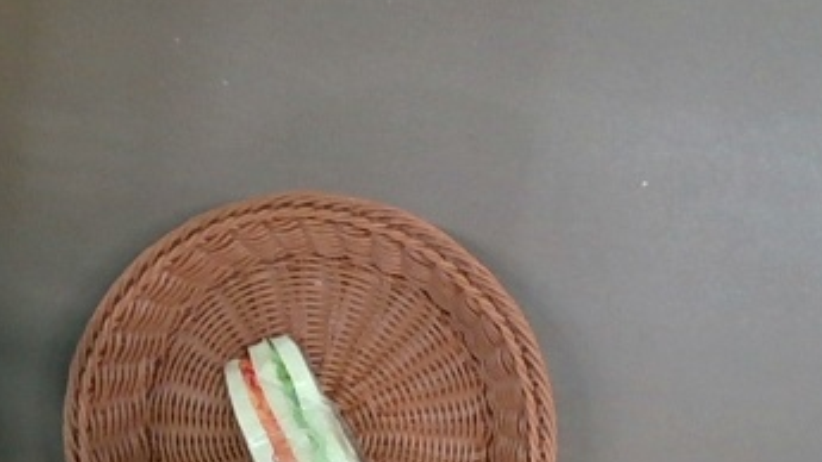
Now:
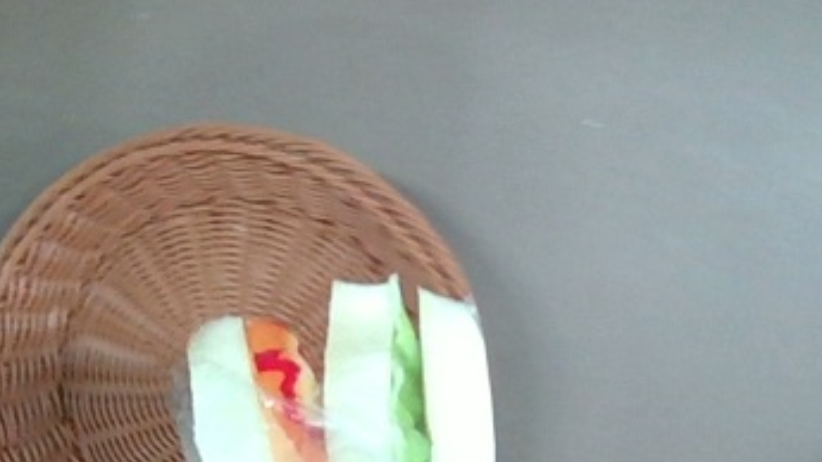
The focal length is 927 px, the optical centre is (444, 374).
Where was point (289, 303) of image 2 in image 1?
[364, 352]
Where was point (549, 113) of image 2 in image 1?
[604, 173]
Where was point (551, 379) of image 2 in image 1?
[605, 418]
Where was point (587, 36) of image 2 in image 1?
[640, 103]
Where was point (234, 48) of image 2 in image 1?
[310, 114]
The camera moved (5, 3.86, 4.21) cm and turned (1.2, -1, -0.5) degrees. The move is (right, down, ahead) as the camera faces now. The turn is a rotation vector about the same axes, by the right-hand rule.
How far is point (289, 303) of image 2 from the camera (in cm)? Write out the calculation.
In image 1: (364, 352)
Lens distortion: small
Without the rotation = (364, 352) rotated by (-1.2, 1, 0.5) degrees = (380, 371)
Parallax in x = 380 - 289 = 91 px
Pixels from centre = 380 - 444 = -64 px
Depth = (focal length · move right - pixels from centre · move ahead) / parallax = (927 · 5 - (-64) · 4.21) / 91 = (4635 - (-269.44)) / 91 = 4904.44 / 91 = 53.9 cm
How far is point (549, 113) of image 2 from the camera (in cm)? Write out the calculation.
In image 1: (604, 173)
Lens distortion: small
Without the rotation = (604, 173) rotated by (-1.2, 1, 0.5) degrees = (622, 194)
Parallax in y = 194 - 113 = 81 px
Pixels from centre = 194 - 374 = -180 px
Depth = (focal length · move down - pixels from centre · move ahead) / parallax = (927 · 3.86 - (-180) · 4.21) / 81 = (3578.22 - (-757.8)) / 81 = 4336.02 / 81 = 53.5 cm
